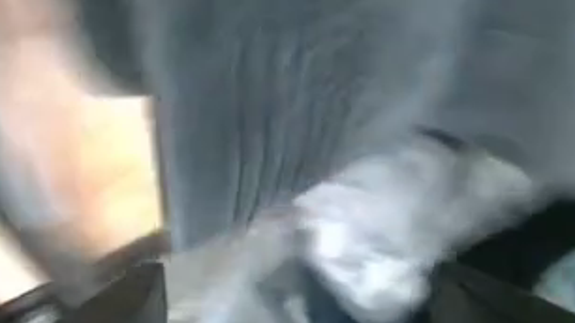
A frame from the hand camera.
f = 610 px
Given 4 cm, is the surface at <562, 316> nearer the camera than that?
No.
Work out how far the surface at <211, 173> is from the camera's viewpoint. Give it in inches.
8.9 in, roughly.
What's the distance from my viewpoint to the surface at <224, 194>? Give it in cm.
Around 23.4 cm.
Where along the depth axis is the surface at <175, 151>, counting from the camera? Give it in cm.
That's 21.6 cm.
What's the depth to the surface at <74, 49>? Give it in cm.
Its depth is about 23.6 cm.
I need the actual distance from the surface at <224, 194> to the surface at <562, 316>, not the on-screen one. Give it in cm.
They're about 16.2 cm apart.
